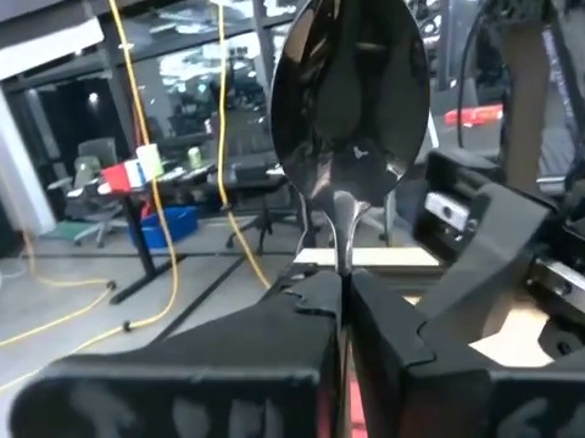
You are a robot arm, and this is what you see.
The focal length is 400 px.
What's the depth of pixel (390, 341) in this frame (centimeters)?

6.6 cm

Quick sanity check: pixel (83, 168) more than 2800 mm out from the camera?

yes

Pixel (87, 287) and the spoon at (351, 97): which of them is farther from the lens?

pixel (87, 287)

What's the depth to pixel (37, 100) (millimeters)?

4199 mm

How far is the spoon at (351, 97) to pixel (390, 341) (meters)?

0.074 m

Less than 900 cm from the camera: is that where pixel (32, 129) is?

yes

